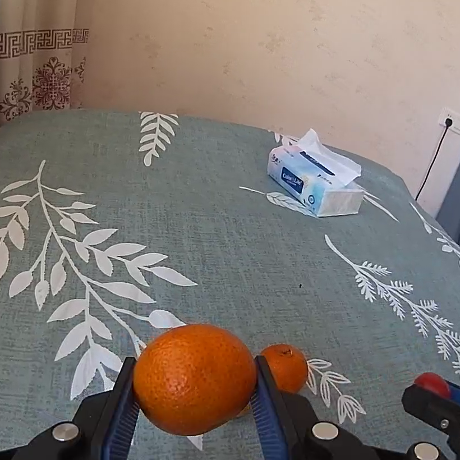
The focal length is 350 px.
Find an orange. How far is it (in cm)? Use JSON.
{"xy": [193, 377], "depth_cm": 9.5}
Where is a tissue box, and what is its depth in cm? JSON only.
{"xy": [293, 169], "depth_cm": 44.8}
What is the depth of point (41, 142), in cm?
44.7
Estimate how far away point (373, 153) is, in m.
1.249
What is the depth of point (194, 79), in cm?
104.0
